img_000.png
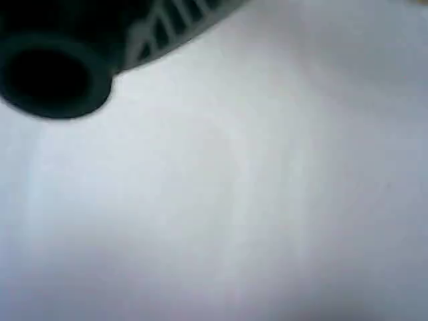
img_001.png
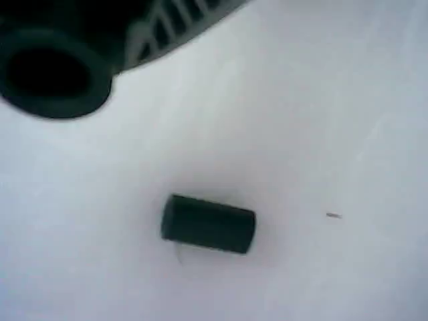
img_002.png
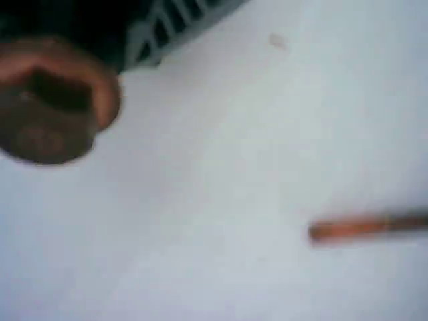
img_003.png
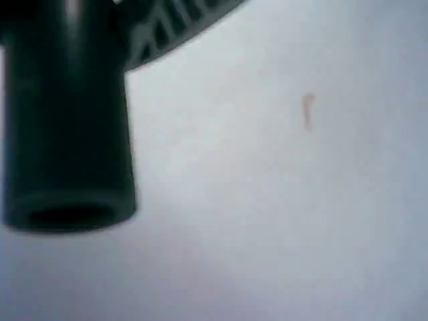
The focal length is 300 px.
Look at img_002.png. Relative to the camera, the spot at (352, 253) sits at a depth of 211 mm.
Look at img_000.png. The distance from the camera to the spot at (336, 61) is 168 mm.
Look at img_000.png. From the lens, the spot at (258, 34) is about 163 mm away.
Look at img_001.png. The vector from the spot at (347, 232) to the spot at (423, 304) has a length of 86 mm.
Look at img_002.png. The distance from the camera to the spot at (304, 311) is 195 mm.
